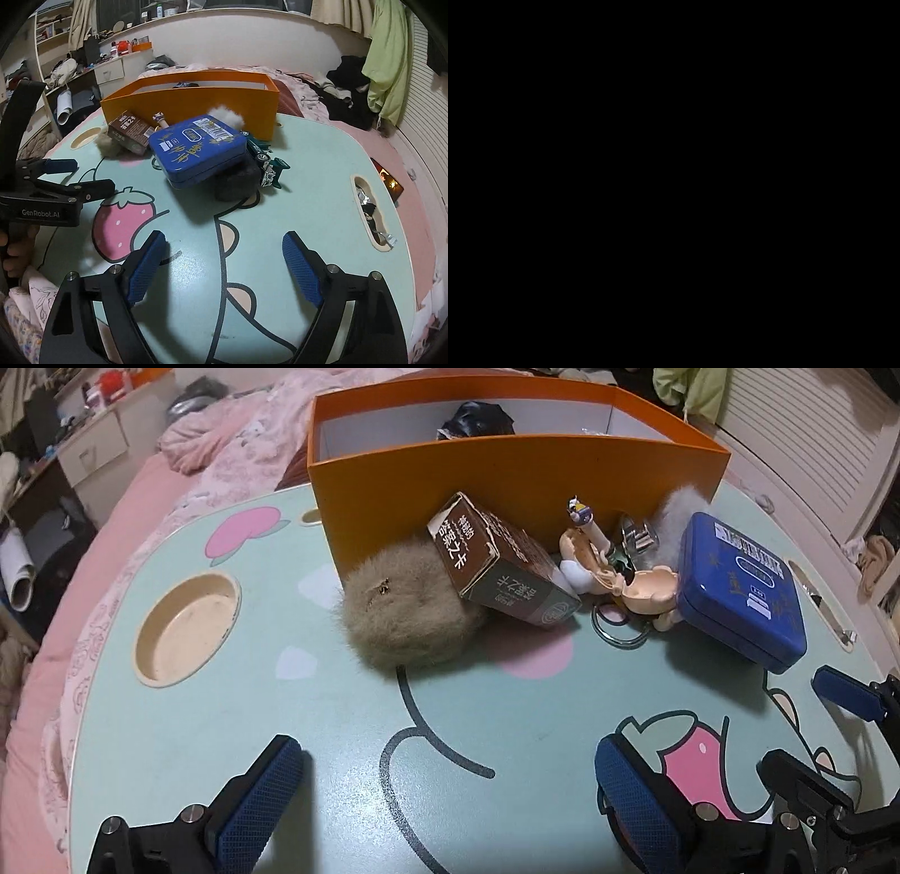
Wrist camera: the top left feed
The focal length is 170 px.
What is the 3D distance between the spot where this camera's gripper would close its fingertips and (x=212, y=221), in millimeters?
15

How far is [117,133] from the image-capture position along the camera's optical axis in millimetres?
162

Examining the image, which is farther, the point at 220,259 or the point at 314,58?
the point at 314,58

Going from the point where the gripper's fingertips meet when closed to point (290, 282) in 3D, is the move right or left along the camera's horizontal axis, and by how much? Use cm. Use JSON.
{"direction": "right", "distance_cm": 4.4}

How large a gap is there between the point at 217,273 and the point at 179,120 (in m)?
0.171

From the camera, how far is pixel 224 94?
0.535ft

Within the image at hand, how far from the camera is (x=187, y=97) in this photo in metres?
0.171

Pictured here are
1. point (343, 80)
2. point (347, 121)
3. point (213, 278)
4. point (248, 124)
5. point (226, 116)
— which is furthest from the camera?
point (343, 80)

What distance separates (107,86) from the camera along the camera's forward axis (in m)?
1.029

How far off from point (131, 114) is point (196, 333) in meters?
0.228

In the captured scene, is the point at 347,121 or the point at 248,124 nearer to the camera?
the point at 248,124

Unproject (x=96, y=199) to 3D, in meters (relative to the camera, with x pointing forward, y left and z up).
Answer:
(0.123, 0.112, -0.010)

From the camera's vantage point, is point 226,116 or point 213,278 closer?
point 213,278

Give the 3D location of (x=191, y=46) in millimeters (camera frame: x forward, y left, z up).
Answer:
(1045, 253, 1157)

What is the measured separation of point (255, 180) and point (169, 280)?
0.093 metres

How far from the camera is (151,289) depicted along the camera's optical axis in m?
0.092

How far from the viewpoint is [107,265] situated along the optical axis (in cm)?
9.9

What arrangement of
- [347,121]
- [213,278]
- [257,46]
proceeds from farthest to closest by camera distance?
[257,46] → [347,121] → [213,278]

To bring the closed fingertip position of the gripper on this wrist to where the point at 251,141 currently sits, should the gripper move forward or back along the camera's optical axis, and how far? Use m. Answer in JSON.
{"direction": "forward", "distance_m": 0.021}

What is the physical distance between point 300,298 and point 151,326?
0.319ft

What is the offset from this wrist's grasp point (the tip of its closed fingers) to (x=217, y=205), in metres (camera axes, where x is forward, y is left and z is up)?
(0.011, 0.005, 0.022)

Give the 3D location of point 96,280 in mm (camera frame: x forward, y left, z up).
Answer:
(56, 60, -44)

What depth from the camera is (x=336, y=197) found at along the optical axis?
14.6cm

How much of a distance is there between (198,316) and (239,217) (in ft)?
0.260

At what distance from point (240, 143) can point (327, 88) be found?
1.180 meters

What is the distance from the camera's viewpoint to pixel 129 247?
11.1cm

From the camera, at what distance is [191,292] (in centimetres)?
9.3
